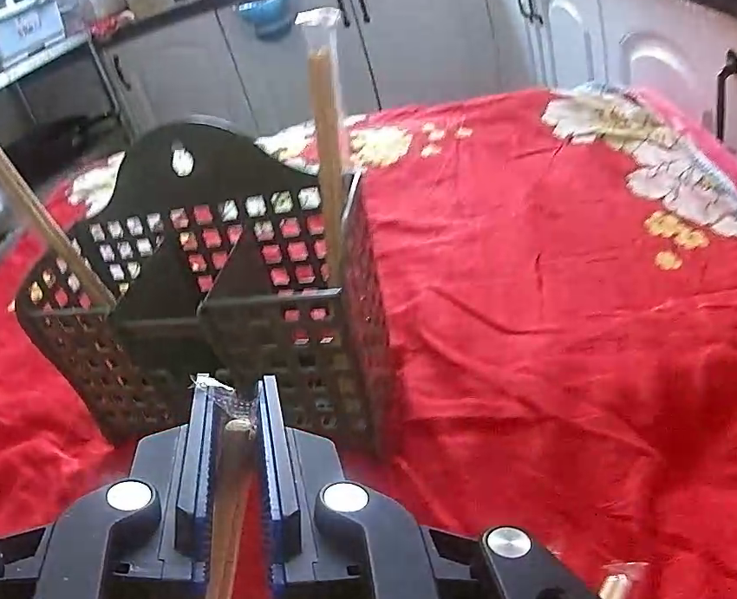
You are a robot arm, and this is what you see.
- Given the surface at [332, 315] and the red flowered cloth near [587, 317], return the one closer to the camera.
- The surface at [332, 315], I think.
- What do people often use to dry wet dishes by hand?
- A tea towel
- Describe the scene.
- A gripper holds a thin wooden stick in front of a dark basket with compartments, which already has other sticks in it. The basket stands on a red cloth with pale and yellow flowers. Light-coloured cabinets with dark handles are in the background.
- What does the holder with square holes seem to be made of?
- It seems to be made of dark plastic.
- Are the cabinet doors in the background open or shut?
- The cabinet doors look shut.
